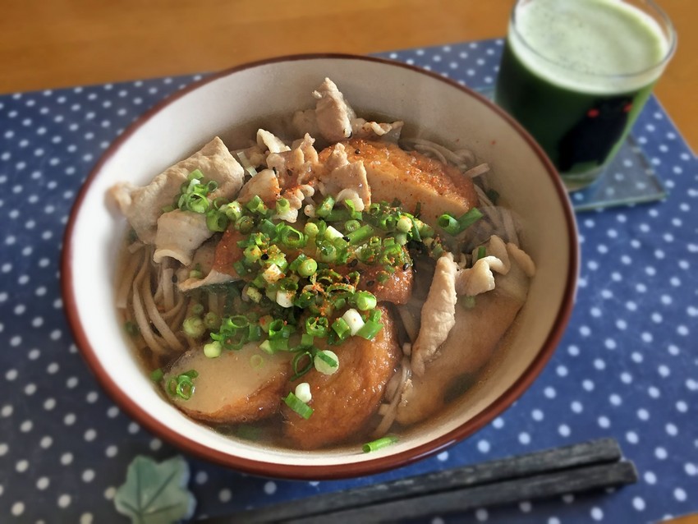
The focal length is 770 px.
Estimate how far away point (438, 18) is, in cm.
46.5
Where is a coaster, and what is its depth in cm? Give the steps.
Pixel: (617, 178)
Opposite edges: (475, 89), (663, 198)
Span in the image = √((663 − 475)² + (198 − 89)²) = 217 px
Actual span ≈ 10.8 cm
Distance = focal length × actual span ÷ span in the image = 770 × 10.8 ÷ 217 = 38.3 cm
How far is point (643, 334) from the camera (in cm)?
33.5
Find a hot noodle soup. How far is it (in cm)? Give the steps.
Pixel: (317, 279)
Opposite edges: (117, 296), (530, 259)
Span in the image = √((530 − 117)² + (296 − 259)²) = 415 px
Actual span ≈ 16.1 cm
Distance = focal length × actual span ÷ span in the image = 770 × 16.1 ÷ 415 = 29.9 cm
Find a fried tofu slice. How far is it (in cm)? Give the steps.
Pixel: (465, 346)
Opposite edges: (402, 423), (525, 273)
Span in the image = √((525 − 402)² + (423 − 273)²) = 194 px
Actual span ≈ 7.4 cm
Distance = focal length × actual span ÷ span in the image = 770 × 7.4 ÷ 194 = 29.4 cm
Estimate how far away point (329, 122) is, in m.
0.335
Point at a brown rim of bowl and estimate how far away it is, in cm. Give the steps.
Pixel: (332, 468)
Opposite edges: (69, 324), (570, 300)
Span in the image = √((570 − 69)² + (324 − 300)²) = 502 px
Actual span ≈ 16.2 cm
Distance = focal length × actual span ÷ span in the image = 770 × 16.2 ÷ 502 = 24.8 cm
